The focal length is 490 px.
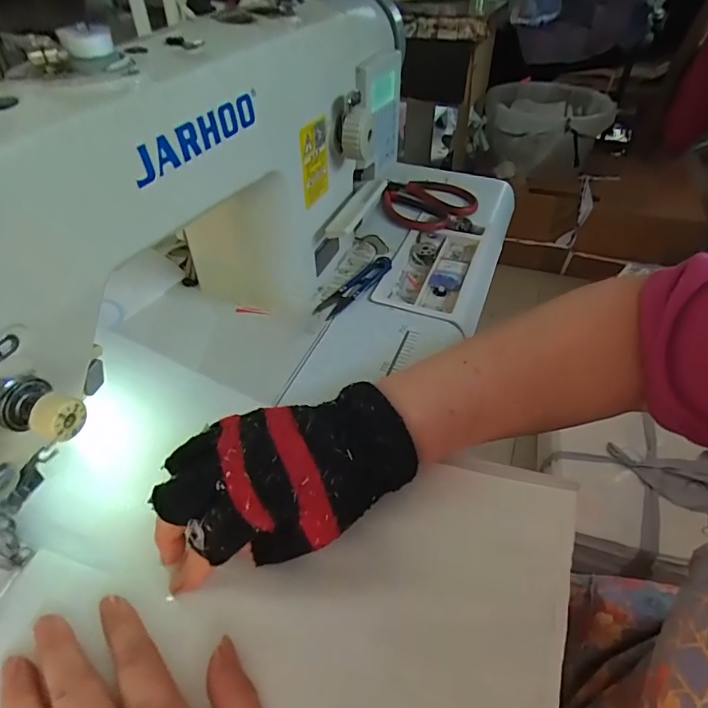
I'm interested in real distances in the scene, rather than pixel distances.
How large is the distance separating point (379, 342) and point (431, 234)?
190 mm

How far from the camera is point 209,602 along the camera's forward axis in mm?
268

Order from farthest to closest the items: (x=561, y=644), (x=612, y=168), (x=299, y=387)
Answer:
(x=612, y=168) > (x=299, y=387) > (x=561, y=644)

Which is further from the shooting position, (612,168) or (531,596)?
(612,168)

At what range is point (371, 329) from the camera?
0.442 m

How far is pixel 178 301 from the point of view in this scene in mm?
473

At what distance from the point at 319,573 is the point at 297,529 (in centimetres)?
3.4

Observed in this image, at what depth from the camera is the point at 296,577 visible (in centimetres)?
27.2

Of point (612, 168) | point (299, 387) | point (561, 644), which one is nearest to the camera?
point (561, 644)

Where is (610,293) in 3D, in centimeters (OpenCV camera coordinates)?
(17.1, -4.0, 32.7)

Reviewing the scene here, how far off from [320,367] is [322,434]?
132 mm

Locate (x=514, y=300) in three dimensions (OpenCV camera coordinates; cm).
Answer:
(56.2, -18.6, 171.7)

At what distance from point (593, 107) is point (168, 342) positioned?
6.438 ft

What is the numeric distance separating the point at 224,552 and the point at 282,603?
4.4 cm

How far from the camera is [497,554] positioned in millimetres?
277

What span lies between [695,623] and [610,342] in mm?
167

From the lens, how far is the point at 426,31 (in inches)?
61.55

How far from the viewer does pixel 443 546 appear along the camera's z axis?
0.928 feet

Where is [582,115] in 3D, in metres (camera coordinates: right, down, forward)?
(0.842, -0.878, 1.800)

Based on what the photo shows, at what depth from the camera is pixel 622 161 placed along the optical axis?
2243 millimetres

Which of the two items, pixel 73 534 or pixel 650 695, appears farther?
pixel 73 534

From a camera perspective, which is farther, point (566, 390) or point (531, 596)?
point (566, 390)

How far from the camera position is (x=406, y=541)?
0.285 meters
